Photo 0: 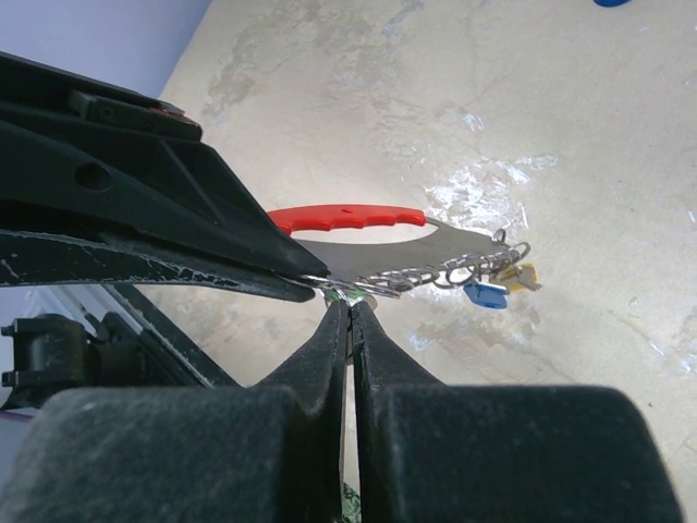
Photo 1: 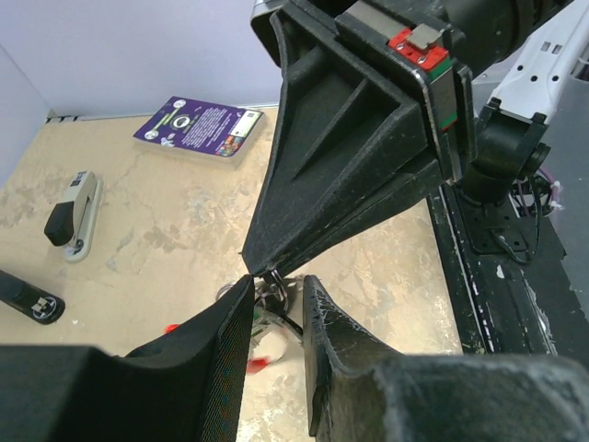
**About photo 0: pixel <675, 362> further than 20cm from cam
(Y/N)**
Y

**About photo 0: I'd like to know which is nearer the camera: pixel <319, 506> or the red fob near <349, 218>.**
pixel <319, 506>

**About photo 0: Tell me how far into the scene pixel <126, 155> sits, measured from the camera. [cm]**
15.1

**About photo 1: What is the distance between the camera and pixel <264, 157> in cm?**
59.9

